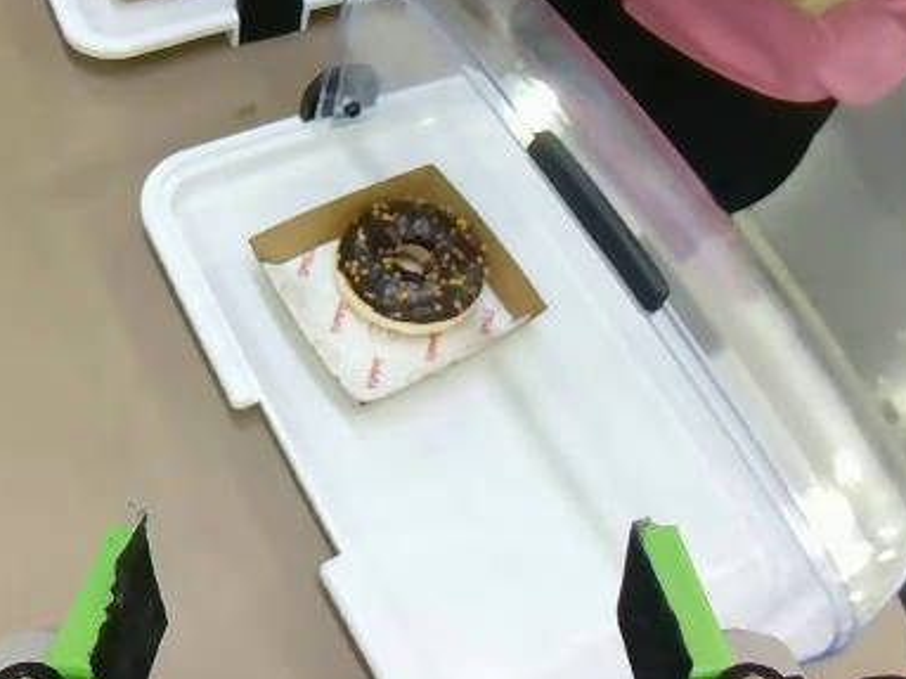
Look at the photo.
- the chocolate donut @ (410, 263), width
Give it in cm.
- Just about 9.1 centimetres.
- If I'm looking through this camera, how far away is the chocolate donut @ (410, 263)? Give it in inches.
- Roughly 20.7 inches.
